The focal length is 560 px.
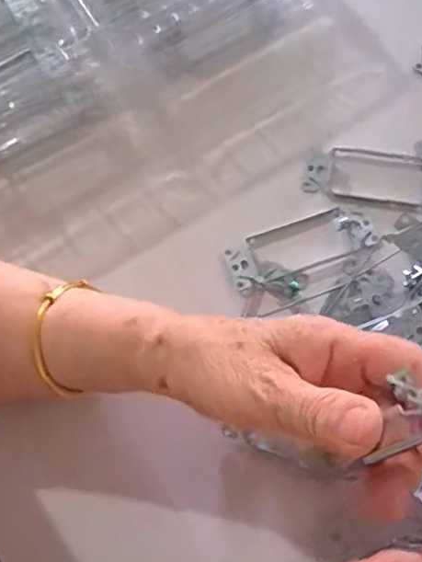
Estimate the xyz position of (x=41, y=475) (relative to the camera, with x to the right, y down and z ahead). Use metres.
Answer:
(-0.108, 0.126, 0.357)

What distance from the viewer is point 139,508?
35.0 cm

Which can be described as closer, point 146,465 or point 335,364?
point 335,364

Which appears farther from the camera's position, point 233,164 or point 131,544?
point 233,164

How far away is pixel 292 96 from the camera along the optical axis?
0.431m

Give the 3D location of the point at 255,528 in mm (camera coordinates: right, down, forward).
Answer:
(27, 154, 330)

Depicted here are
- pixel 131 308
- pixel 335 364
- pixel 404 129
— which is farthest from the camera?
pixel 404 129

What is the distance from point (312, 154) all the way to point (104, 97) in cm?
15.6

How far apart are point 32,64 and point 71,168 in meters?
0.071

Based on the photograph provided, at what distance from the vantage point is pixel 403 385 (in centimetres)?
22.9

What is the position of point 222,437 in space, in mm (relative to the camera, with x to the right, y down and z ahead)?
(8, 102, 351)

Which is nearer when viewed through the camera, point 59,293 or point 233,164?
point 59,293

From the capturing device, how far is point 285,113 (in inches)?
16.85

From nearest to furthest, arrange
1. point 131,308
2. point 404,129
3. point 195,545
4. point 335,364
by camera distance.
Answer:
point 335,364 → point 131,308 → point 195,545 → point 404,129

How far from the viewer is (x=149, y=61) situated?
0.425 meters

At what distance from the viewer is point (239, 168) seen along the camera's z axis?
42.1 centimetres

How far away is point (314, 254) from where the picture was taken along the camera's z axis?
0.385 metres

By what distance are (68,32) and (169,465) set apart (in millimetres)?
303

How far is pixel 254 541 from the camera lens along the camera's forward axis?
0.329 m

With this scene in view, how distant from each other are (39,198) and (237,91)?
16.7 cm

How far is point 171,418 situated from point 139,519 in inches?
2.66

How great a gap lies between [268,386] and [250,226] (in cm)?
18.0

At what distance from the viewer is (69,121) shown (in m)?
0.436
